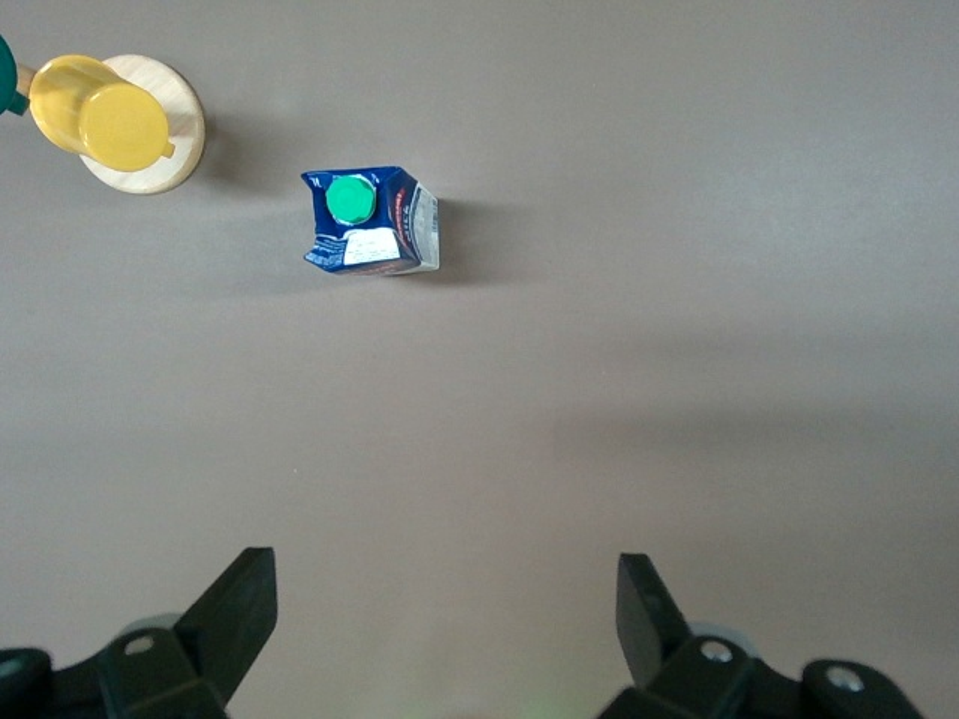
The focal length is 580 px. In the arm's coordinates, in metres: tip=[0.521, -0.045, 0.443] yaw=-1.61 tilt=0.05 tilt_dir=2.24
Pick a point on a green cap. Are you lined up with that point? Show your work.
Green cap: at (351, 195)
Where the gripper would land: (491, 372)
Gap right in the image ~ -0.086 m
Gap up in the image ~ 0.151 m
Image right, in the arm's axes = (cos(yaw), sin(yaw)) = (cos(-1.61), sin(-1.61)) = (-0.039, -0.999)
Image up, in the arm's axes = (-sin(yaw), cos(yaw)) = (0.999, -0.039)
Move = gap right * image right + gap up * image up = -0.086 * (-0.039, -0.999) + 0.151 * (0.999, -0.039) = (0.154, 0.080) m
Target = tip + move = (0.521, -0.045) + (0.154, 0.080) = (0.675, 0.035) m
Length of the move = sqrt(0.154**2 + 0.080**2) = 0.174 m
Lined up (within 0.02 m)? 0.174 >= 0.02, so no
